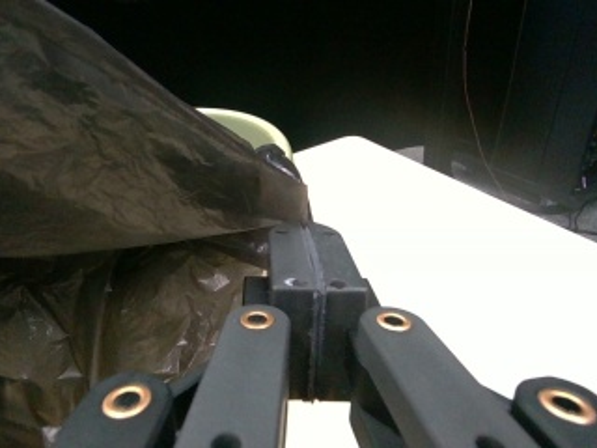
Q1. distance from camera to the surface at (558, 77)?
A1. 1.37 m

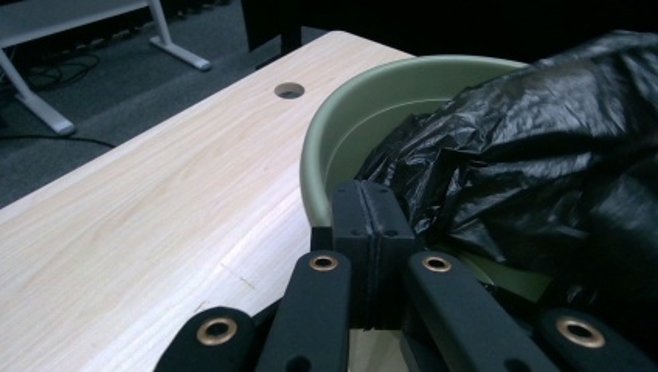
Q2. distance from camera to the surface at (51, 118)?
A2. 1.48 m

